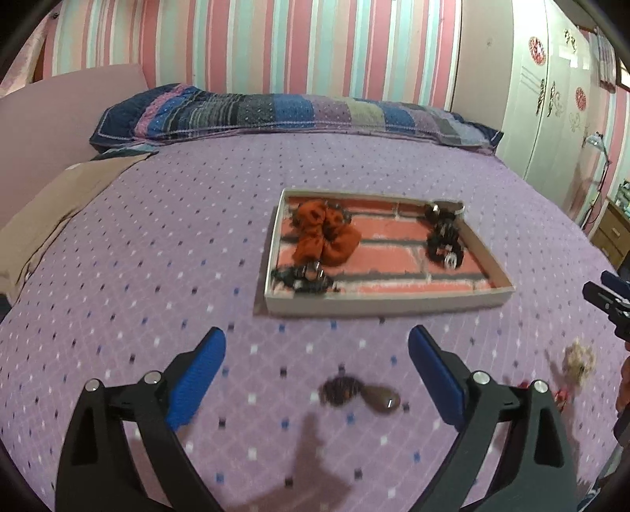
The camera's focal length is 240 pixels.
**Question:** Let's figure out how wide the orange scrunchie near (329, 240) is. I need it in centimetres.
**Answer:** approx. 7.9 centimetres

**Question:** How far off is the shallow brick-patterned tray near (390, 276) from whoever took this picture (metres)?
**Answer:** approx. 0.305 metres

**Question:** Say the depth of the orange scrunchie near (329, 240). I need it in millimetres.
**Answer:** approx. 315 millimetres

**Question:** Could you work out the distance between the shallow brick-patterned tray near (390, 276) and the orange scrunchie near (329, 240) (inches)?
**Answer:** approx. 3.6 inches

